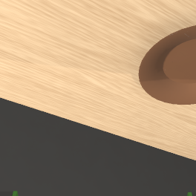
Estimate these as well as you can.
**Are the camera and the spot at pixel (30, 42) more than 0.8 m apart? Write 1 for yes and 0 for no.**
0

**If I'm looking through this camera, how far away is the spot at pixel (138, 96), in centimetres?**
About 51.9 cm from the camera.

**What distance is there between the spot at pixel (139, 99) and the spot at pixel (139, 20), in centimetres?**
I'd say 15.2 cm.

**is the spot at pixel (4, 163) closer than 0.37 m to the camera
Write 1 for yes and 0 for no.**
0

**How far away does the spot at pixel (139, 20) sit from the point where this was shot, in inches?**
The spot at pixel (139, 20) sits about 16.0 in away.

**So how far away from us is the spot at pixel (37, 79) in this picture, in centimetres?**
Around 48.5 cm.

